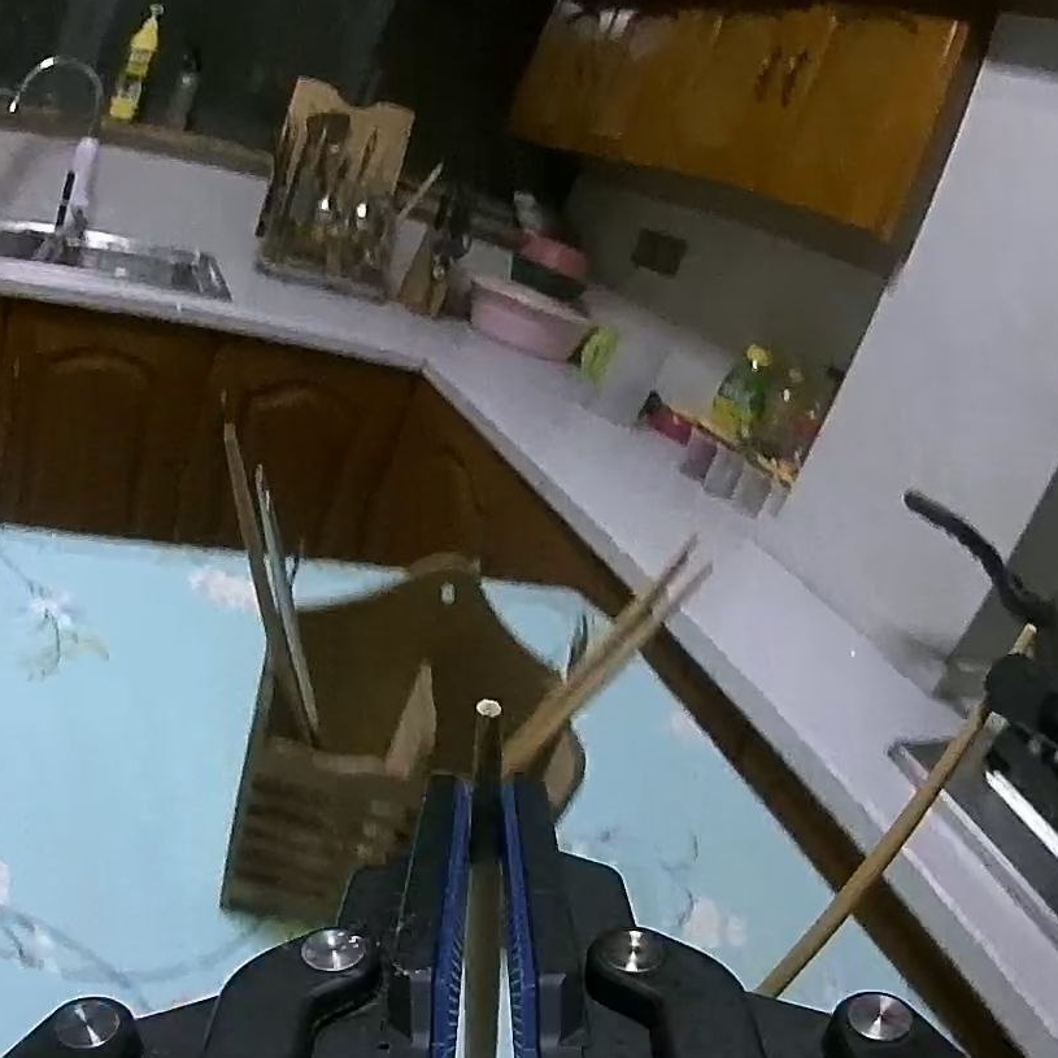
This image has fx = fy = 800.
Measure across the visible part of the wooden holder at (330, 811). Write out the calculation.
Real span ≈ 17.6 cm
Edges: (226, 863), (482, 590)
Span in pixels = √((482 - 226)² + (863 - 590)²) = 374 px
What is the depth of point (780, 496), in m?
1.09
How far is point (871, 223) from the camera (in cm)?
87.4
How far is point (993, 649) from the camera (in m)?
0.85
